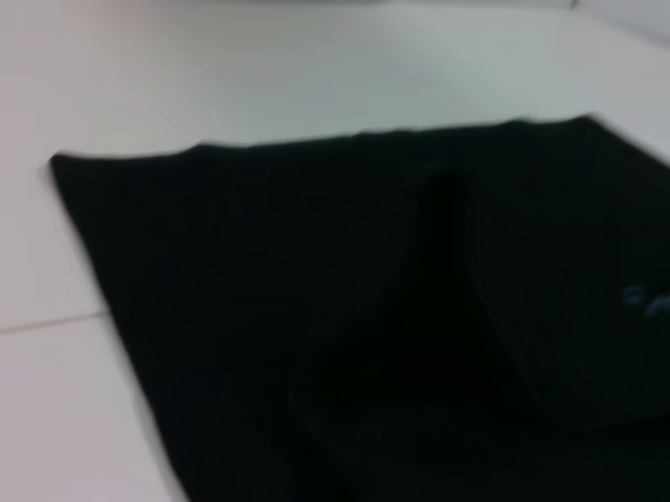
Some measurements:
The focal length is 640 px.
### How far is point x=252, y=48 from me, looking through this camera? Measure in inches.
26.5 in.

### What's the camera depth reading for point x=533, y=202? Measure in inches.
19.2 in.

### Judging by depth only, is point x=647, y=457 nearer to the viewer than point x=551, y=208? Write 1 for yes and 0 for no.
1

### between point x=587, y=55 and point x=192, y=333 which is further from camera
Point x=587, y=55.

